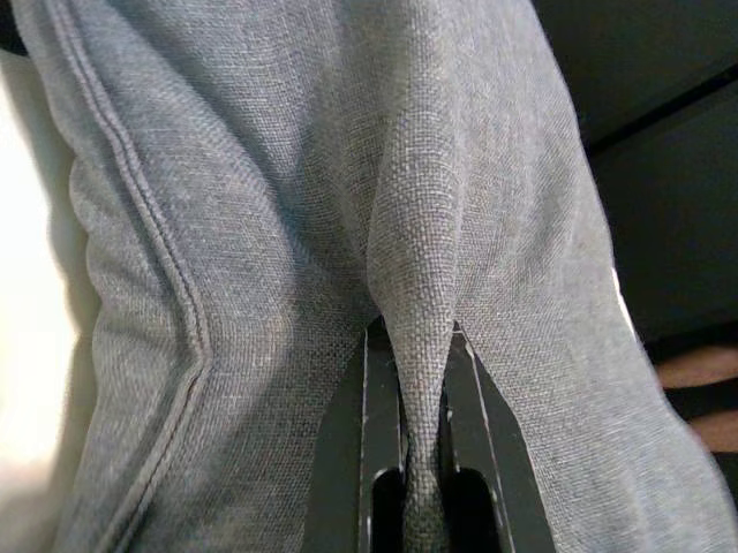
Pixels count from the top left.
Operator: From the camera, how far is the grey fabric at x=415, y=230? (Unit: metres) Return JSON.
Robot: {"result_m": 0.080}
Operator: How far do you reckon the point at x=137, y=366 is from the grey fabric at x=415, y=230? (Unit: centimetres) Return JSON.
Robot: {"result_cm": 6.1}
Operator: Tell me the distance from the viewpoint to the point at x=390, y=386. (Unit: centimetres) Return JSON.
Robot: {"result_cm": 7.6}
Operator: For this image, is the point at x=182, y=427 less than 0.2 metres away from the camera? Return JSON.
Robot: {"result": true}
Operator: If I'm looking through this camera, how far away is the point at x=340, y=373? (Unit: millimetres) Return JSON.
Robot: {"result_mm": 99}
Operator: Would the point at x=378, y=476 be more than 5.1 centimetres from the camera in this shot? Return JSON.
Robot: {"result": true}
